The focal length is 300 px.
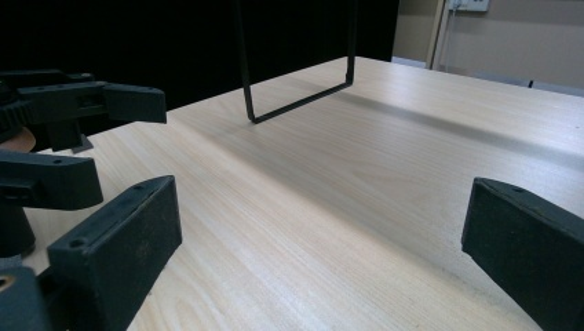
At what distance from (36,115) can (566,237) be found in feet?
0.801

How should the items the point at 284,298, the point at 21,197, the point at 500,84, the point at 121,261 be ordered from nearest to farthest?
the point at 121,261 → the point at 21,197 → the point at 284,298 → the point at 500,84

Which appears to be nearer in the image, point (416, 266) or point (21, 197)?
point (21, 197)

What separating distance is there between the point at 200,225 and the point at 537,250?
20.9 centimetres

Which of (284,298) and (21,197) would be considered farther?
(284,298)

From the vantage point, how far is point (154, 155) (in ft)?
1.063

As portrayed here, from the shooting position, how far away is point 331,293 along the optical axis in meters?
0.177

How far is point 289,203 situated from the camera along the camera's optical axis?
0.247m

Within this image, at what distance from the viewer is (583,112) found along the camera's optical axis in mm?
367

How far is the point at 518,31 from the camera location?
130.7 cm

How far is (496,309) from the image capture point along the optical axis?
0.163 metres

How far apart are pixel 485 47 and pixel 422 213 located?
1.574 m

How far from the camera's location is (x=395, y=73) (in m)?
0.524

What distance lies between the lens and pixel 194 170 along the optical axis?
0.295 meters

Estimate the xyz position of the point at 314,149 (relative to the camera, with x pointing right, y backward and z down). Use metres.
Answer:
(0.025, -0.318, -0.017)

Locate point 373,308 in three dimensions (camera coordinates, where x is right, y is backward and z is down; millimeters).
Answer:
(46, -167, 80)

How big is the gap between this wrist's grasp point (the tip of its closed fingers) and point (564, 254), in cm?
7.1

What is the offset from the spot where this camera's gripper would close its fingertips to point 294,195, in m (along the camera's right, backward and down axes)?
(-0.007, -0.144, 0.018)

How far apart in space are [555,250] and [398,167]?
0.749 ft

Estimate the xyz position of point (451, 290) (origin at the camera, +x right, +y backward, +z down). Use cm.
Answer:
(9.4, -17.4, 7.3)

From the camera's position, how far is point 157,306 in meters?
0.174

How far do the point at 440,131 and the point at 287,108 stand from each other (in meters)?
0.193

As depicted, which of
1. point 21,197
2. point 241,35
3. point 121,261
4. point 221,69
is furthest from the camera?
point 221,69

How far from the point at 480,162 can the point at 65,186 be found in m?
0.318

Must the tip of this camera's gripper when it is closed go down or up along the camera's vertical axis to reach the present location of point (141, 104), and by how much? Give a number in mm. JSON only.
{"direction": "up", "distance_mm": 49}

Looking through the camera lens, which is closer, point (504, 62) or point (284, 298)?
point (284, 298)

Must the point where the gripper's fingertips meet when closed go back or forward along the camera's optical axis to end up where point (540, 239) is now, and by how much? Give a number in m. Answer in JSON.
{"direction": "back", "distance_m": 0.049}
